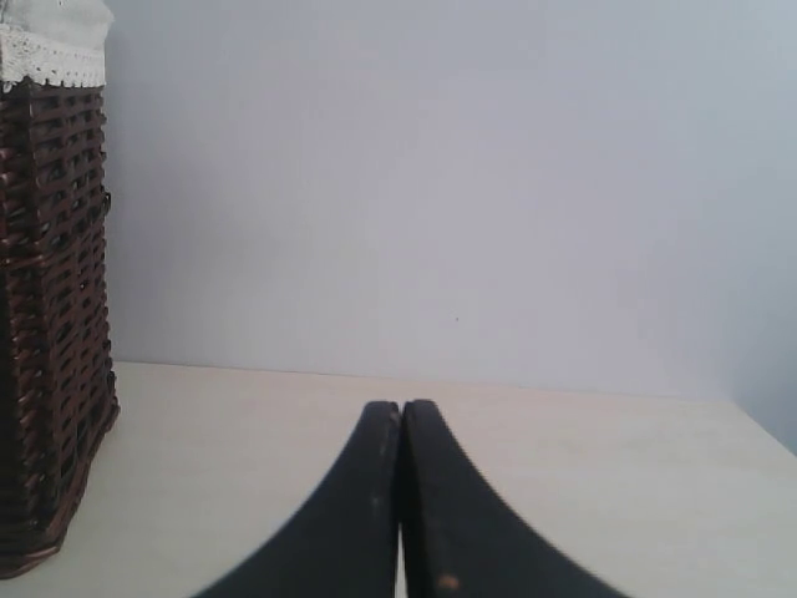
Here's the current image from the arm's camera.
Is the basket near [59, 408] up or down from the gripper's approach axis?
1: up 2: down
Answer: 2
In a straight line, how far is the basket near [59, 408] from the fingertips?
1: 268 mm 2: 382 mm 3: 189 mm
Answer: 2
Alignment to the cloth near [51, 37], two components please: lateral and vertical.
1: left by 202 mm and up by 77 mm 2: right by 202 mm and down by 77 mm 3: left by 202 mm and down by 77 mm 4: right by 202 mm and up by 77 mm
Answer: 1
